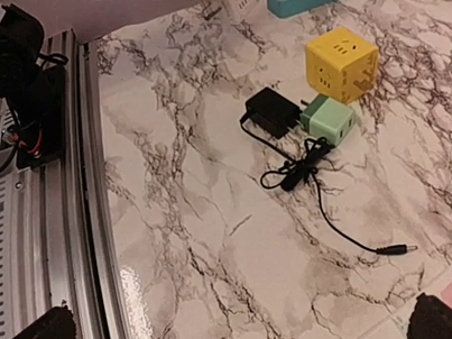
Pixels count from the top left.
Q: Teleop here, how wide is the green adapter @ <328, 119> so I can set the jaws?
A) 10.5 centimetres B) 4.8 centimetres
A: B) 4.8 centimetres
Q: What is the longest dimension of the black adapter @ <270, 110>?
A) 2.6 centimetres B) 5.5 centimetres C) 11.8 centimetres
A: B) 5.5 centimetres
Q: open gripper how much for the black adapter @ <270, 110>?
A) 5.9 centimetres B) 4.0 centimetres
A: B) 4.0 centimetres
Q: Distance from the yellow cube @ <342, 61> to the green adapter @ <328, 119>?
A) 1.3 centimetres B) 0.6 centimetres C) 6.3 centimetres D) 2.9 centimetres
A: C) 6.3 centimetres
